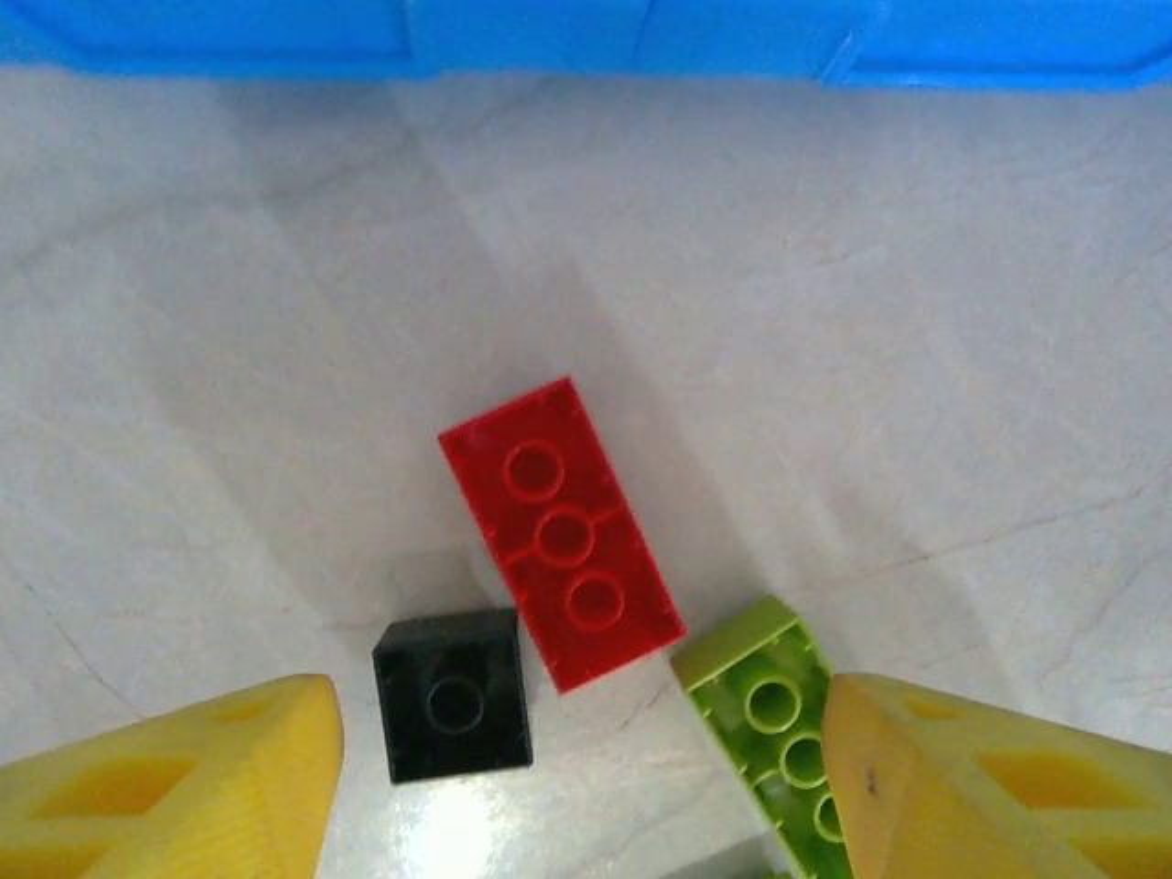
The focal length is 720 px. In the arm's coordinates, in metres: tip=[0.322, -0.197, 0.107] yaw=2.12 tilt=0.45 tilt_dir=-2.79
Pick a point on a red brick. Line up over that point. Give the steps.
Red brick: pixel (563, 531)
Spot straight below the gripper: (550, 595)
Offset right in the image ≈ 0.003 m
Offset up in the image ≈ 0.013 m
Image right, in the arm's axes = (cos(yaw), sin(yaw)) = (cos(2.12), sin(2.12)) = (-0.522, 0.853)
Image up, in the arm's axes = (-sin(yaw), cos(yaw)) = (-0.853, -0.522)
Move = offset right × image right + offset up × image up = 0.003 × (-0.522, 0.853) + 0.013 × (-0.853, -0.522) = (-0.013, -0.004) m
New position = tip + move = (0.322, -0.197) + (-0.013, -0.004) = (0.309, -0.201) m
Length of the move = √((-0.013)² + (-0.004)²) = 0.014 m
Lined up already (within 0.02 m)? 0.014 < 0.02, so yes
